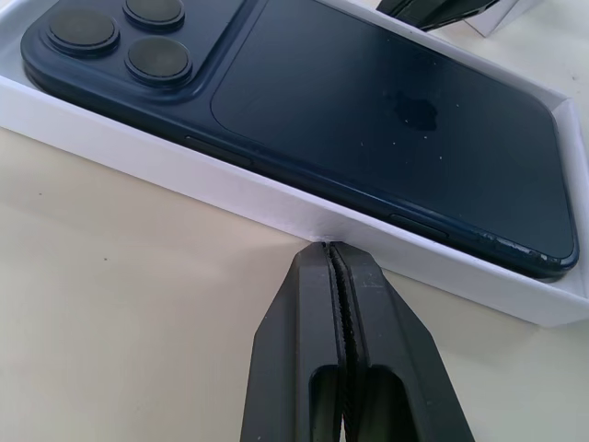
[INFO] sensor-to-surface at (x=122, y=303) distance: 4 in
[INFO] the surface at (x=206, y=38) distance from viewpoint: 4 in
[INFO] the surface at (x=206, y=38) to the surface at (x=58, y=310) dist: 3 in
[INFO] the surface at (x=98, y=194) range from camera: 4 in
